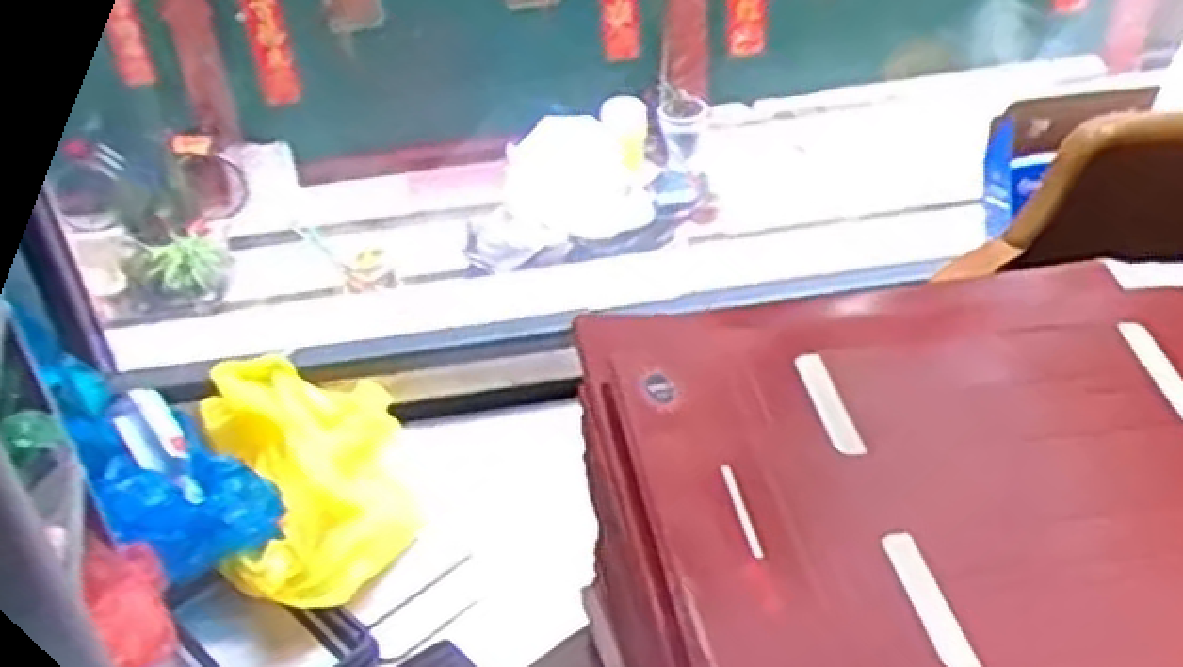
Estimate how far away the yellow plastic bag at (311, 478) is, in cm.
157.8
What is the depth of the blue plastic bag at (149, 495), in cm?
154.2
